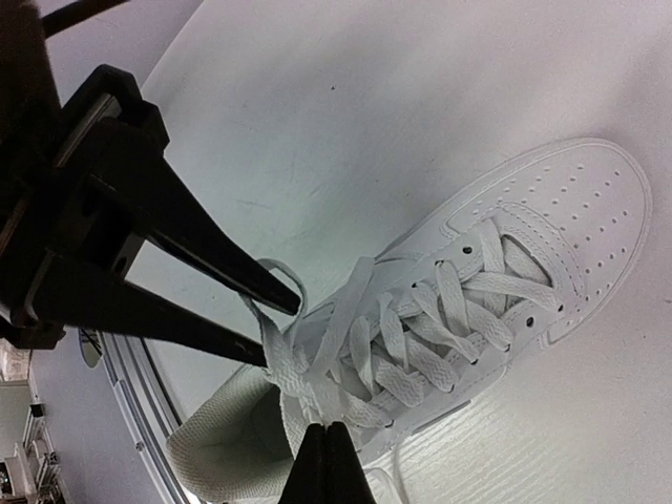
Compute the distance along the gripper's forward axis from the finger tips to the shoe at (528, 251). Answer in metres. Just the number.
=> 0.052
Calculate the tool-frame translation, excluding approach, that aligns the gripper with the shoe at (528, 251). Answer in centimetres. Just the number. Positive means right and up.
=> 7.6, 3.2
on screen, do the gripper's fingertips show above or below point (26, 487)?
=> above
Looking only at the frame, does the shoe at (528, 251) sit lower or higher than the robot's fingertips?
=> higher
